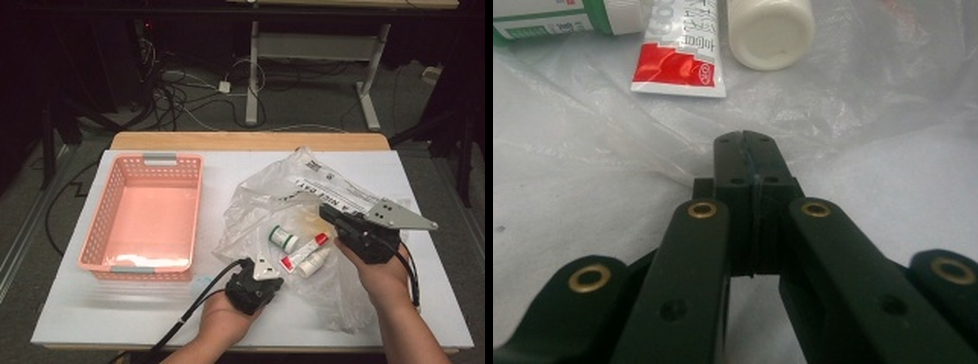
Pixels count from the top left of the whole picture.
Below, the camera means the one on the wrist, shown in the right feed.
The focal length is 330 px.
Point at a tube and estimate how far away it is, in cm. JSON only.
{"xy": [683, 52], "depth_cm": 12.4}
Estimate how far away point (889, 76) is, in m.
0.136
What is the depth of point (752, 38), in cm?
11.8
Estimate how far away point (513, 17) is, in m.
0.108
